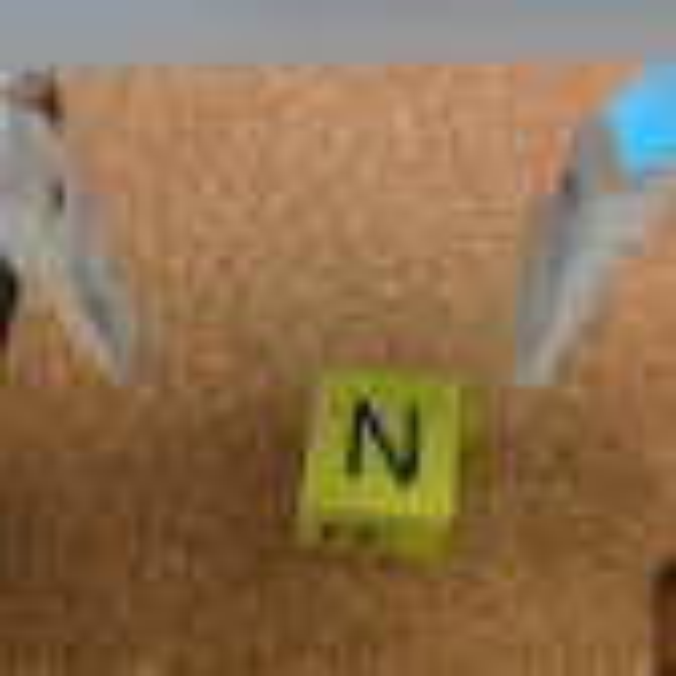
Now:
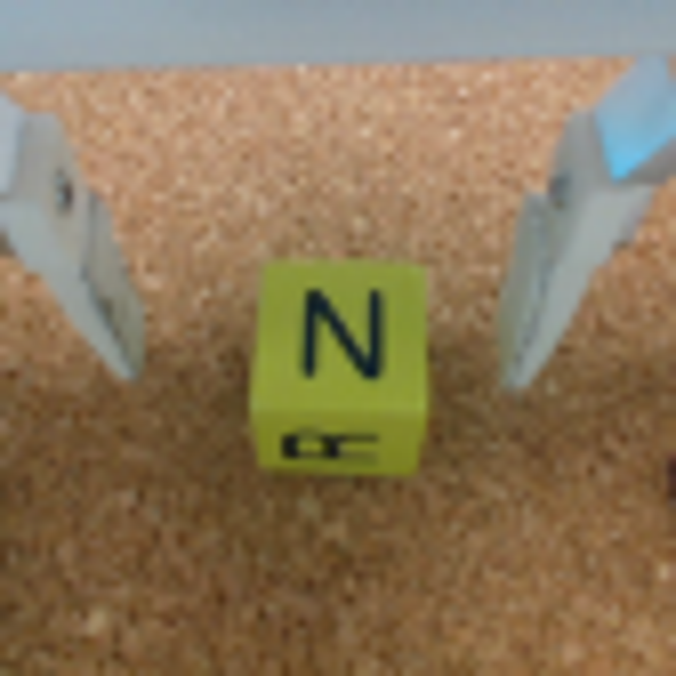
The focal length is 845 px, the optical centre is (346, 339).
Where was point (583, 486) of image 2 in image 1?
[578, 586]
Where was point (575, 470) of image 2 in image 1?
[573, 571]
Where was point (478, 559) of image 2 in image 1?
[482, 644]
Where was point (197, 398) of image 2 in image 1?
[245, 472]
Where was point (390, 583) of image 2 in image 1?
[404, 659]
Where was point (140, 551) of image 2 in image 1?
[189, 608]
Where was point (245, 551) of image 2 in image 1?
[279, 617]
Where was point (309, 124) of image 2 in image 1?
[361, 222]
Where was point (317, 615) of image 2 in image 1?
out of view
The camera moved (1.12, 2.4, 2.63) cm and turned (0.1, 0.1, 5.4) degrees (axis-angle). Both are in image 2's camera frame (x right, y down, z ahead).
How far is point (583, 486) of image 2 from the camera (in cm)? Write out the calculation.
In image 1: (578, 586)
Lens distortion: small
With the camera's turn undone = (578, 586) rotated by (-0.1, -0.1, -5.4) degrees = (599, 565)
Disparity in y = 565 - 486 = 79 px
Pixels from centre = 565 - 339 = 226 px
Depth = (focal length * move down - pixels from centre * move ahead) / disparity = (845 * 2.4 - 226 * 2.63) / 79 = (2028 - 594.38) / 79 = 1433.62 / 79 = 18.1 cm
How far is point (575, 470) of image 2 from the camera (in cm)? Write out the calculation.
In image 1: (573, 571)
Lens distortion: small
With the camera's turn undone = (573, 571) rotated by (-0.1, -0.1, -5.4) degrees = (592, 550)
Disparity in y = 550 - 470 = 80 px
Pixels from centre = 550 - 339 = 211 px
Depth = (focal length * move down - pixels from centre * move ahead) / disparity = (845 * 2.4 - 211 * 2.63) / 80 = (2028 - 554.93) / 80 = 1473.07 / 80 = 18.4 cm
